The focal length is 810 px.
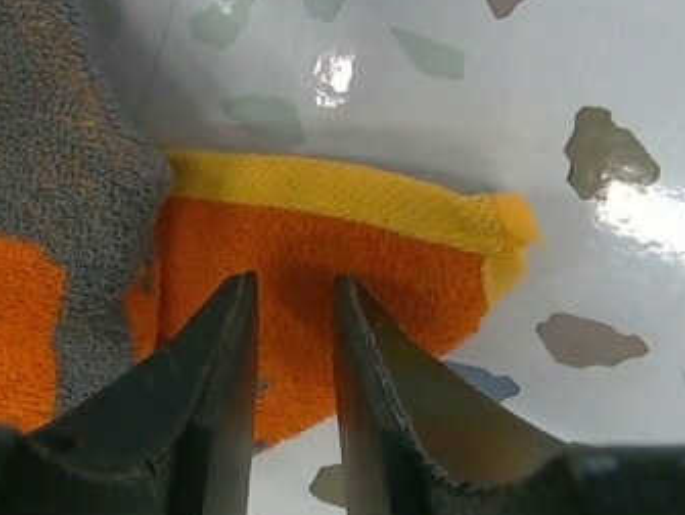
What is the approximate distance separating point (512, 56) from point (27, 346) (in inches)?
3.94

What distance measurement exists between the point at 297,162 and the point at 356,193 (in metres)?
0.013

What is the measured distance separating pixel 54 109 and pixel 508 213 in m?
0.076

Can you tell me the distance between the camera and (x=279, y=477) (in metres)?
0.197

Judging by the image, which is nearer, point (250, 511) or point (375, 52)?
point (375, 52)

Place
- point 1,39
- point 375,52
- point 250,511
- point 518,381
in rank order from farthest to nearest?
point 250,511 > point 518,381 > point 375,52 > point 1,39

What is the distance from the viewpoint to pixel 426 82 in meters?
0.147

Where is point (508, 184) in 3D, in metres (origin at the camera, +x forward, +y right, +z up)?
(0.153, 0.031, 0.014)

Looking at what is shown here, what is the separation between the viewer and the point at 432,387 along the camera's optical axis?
3.72 inches

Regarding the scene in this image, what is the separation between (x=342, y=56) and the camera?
14.8 centimetres

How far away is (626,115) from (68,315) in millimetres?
104

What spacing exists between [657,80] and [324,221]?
6.3 centimetres

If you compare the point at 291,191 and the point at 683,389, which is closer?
the point at 291,191

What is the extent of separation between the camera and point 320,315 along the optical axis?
157 millimetres

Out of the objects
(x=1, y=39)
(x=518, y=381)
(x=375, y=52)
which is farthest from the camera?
(x=518, y=381)

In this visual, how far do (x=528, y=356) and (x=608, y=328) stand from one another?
0.017m

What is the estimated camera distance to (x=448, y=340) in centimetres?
15.2

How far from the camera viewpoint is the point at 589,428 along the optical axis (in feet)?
0.569

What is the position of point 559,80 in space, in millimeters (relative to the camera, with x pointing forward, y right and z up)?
(143, 38, 31)

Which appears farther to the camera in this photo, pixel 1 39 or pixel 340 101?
pixel 340 101

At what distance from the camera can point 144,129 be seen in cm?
16.3

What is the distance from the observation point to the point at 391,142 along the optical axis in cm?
15.4

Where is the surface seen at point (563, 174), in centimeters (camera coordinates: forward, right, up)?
(15.0, 4.1, 1.5)
